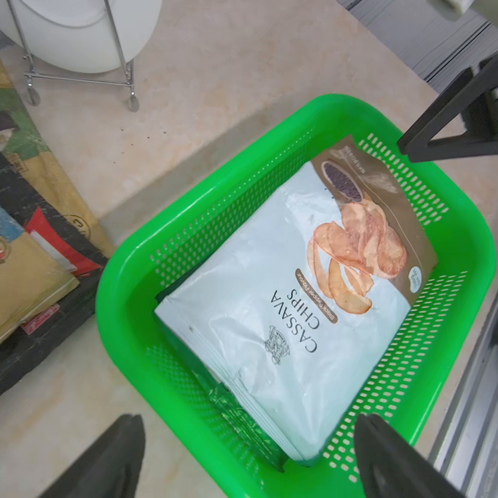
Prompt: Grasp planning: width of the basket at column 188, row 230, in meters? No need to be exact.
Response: 0.26 m

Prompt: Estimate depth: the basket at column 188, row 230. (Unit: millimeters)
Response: The basket at column 188, row 230 sits about 247 mm away.

